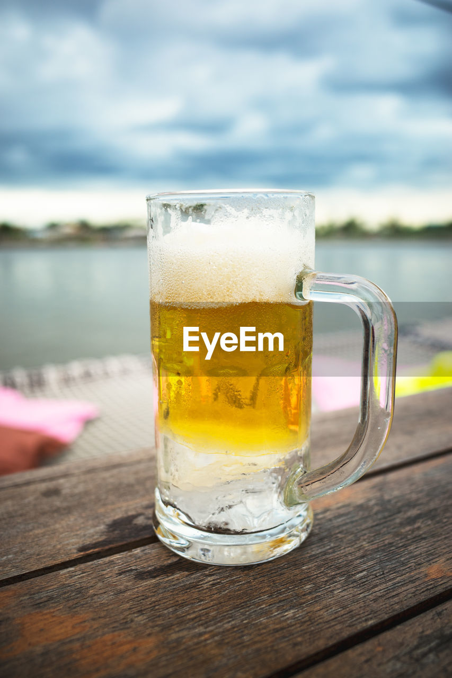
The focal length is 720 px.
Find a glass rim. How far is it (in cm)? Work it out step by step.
Location: (226, 193)
Opposite edges: (146, 196), (310, 191)
Apparent size = sqrt((310 - 146)**2 + (196 - 191)**2) = 164 px
True size ~ 7.7 cm
Depth = focal length * true size / apparent size = 720 * 7.7 / 164 = 33.8 cm
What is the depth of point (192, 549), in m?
0.356
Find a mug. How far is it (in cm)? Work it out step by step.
Location: (249, 372)
Opposite edges: (244, 193), (253, 561)
Apparent size = sqrt((253 - 244)**2 + (561 - 193)**2) = 368 px
True size ~ 17.7 cm
Depth = focal length * true size / apparent size = 720 * 17.7 / 368 = 34.6 cm
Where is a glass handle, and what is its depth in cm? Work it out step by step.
Location: (371, 382)
Opposite edges: (345, 485), (363, 278)
Apparent size = sqrt((363 - 345)**2 + (485 - 278)**2) = 208 px
True size ~ 9.9 cm
Depth = focal length * true size / apparent size = 720 * 9.9 / 208 = 34.3 cm
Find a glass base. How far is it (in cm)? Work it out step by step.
Location: (228, 544)
Opposite edges: (156, 534), (302, 541)
Apparent size = sqrt((302 - 156)**2 + (541 - 534)**2) = 146 px
True size ~ 7.2 cm
Depth = focal length * true size / apparent size = 720 * 7.2 / 146 = 35.5 cm
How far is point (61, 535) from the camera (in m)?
0.382
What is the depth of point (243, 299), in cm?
33.6
